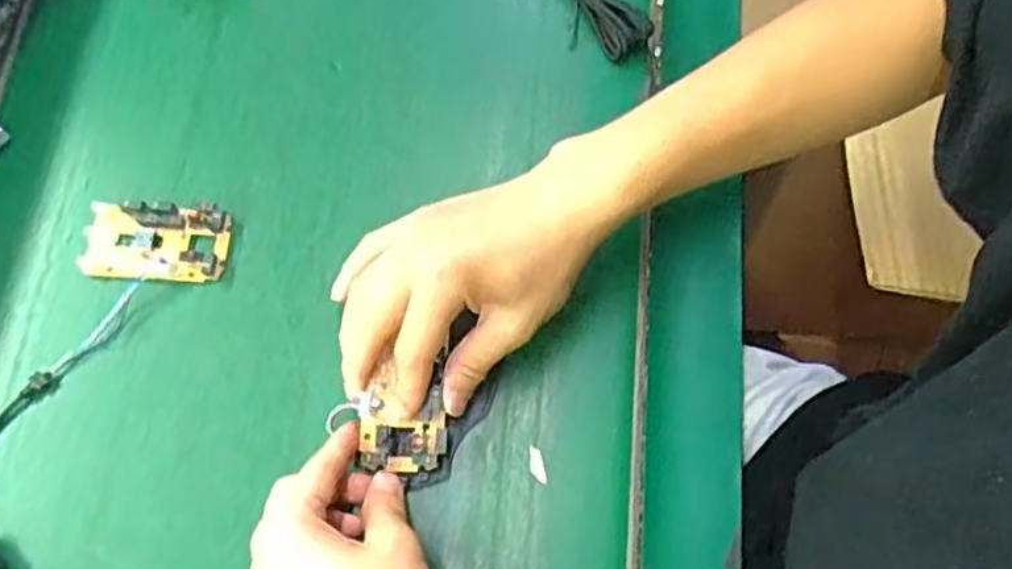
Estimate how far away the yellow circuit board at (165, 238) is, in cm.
47.3
